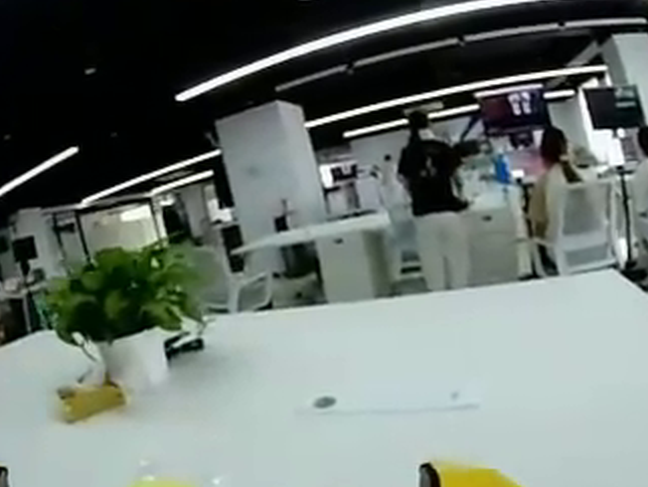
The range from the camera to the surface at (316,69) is five hundred thirty-eight centimetres.
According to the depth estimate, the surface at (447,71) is six hundred thirteen centimetres from the camera.
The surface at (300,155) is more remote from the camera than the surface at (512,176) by two hundred eighty-four centimetres.
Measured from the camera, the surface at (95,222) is five hundred forty-two centimetres away.
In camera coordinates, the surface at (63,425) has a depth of sixty-seven centimetres.
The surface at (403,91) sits six hundred twenty-seven centimetres from the camera.
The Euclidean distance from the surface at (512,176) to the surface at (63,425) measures three hundred forty-six centimetres.
